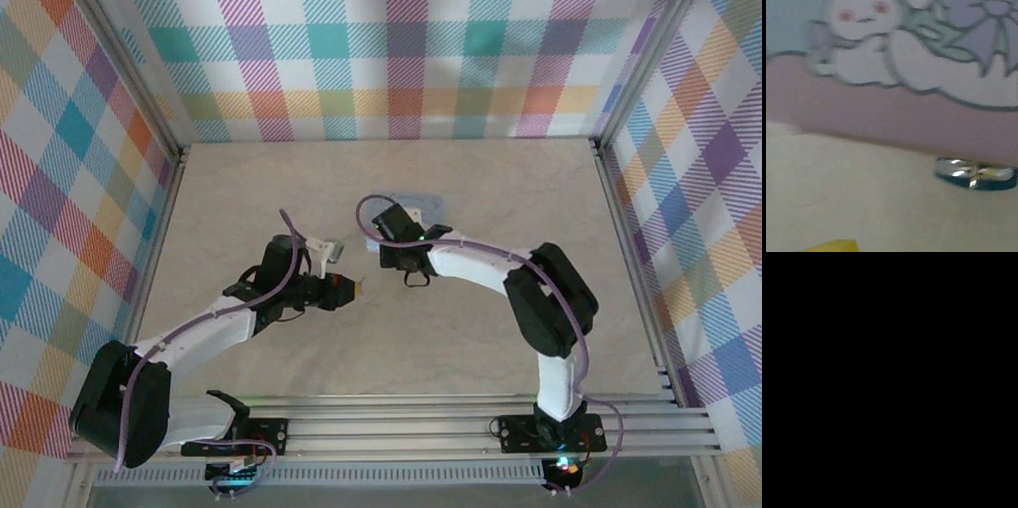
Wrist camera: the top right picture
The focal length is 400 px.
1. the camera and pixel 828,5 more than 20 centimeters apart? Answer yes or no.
No
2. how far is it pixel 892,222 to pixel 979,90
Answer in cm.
9.0 centimeters
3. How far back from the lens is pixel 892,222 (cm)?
14.7 centimeters
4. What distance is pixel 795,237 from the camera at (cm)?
15.7 centimeters
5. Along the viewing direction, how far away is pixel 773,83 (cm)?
7.9 centimeters
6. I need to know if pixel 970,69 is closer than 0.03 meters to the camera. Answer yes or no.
No
